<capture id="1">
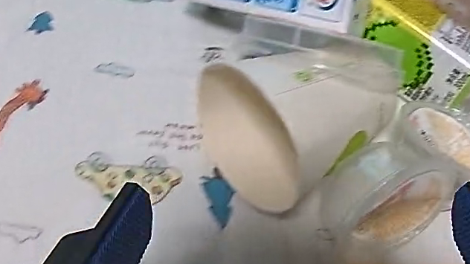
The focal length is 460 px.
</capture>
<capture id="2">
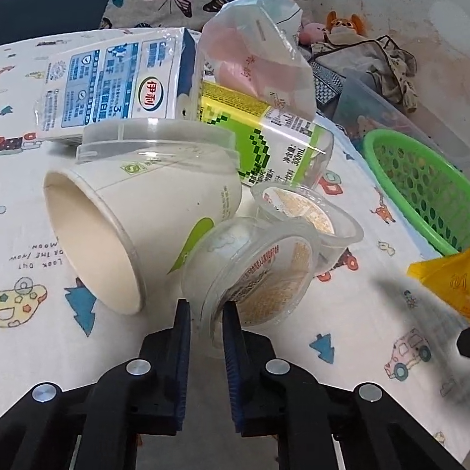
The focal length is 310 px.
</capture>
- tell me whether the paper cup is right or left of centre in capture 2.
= left
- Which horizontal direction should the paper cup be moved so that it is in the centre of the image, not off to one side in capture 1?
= left
